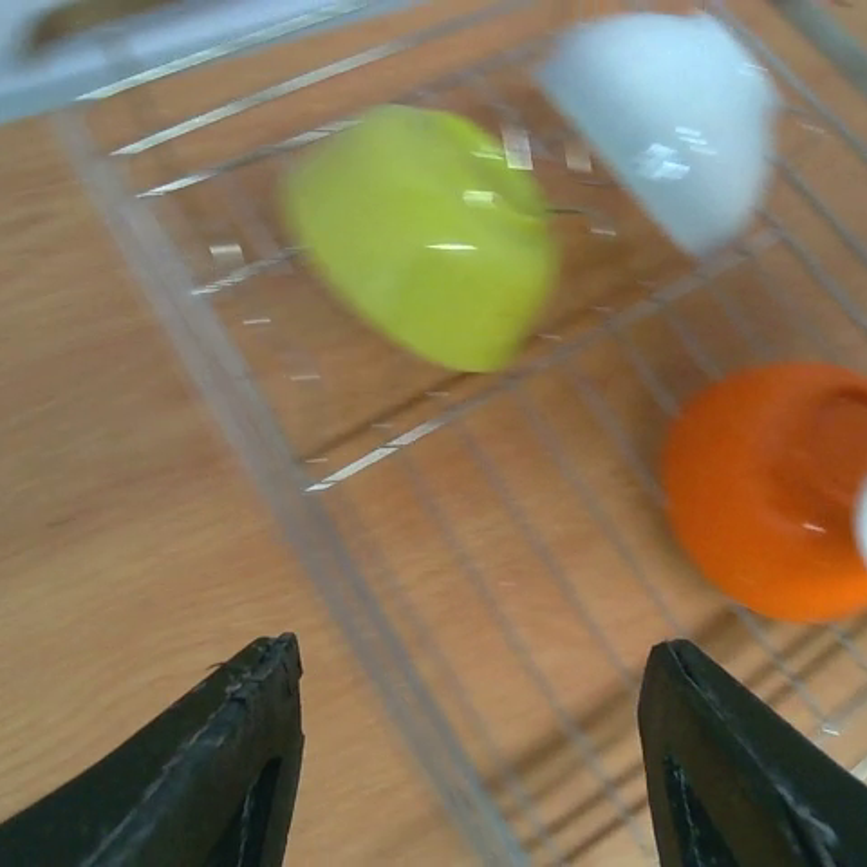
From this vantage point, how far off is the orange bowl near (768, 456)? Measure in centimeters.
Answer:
26.8
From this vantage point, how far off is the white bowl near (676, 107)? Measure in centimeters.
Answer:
27.0
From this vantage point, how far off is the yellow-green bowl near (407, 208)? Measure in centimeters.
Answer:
23.6
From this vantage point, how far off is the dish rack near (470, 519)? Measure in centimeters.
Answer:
32.3
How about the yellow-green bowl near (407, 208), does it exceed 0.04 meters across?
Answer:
Yes
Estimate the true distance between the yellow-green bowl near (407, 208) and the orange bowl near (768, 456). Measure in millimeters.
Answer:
162
